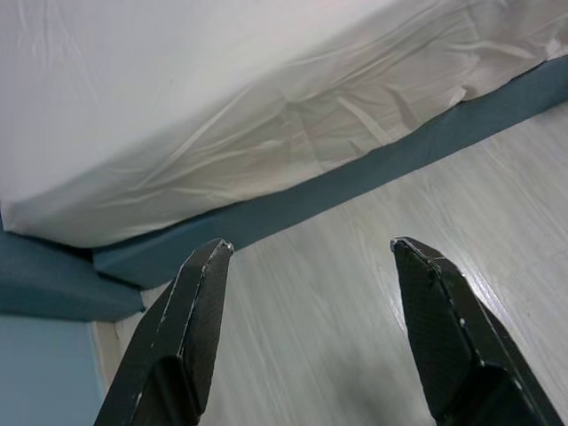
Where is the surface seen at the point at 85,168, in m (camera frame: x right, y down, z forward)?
(-0.269, -0.058, 0.476)

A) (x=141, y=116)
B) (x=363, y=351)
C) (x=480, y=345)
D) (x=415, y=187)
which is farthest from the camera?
(x=415, y=187)

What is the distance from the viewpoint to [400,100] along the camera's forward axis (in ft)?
1.75

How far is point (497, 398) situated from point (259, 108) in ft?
1.42

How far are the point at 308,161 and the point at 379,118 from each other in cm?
12.4

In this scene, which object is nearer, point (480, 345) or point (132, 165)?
point (480, 345)

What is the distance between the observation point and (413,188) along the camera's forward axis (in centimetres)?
80.3

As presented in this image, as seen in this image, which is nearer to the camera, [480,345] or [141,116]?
[480,345]

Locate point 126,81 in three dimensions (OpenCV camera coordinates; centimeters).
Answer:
(-22.6, -18.1, 50.2)

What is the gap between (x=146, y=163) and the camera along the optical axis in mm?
476

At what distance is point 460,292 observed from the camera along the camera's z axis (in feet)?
0.26

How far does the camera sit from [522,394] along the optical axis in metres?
0.06

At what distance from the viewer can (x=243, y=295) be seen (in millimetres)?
781

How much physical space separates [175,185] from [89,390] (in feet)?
1.50

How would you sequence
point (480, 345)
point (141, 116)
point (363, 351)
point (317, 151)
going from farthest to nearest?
1. point (363, 351)
2. point (317, 151)
3. point (141, 116)
4. point (480, 345)

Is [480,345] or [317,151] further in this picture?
[317,151]

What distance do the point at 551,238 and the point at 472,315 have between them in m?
0.80

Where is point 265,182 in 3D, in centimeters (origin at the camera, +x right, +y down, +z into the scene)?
(-3.8, -4.7, 58.0)

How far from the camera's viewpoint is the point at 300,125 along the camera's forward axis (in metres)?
0.51

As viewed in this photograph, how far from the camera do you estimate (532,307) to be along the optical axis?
0.68 metres

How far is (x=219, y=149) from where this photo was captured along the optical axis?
0.49 meters

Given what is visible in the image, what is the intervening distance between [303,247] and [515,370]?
73.4cm

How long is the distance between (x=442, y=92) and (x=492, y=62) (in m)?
0.08
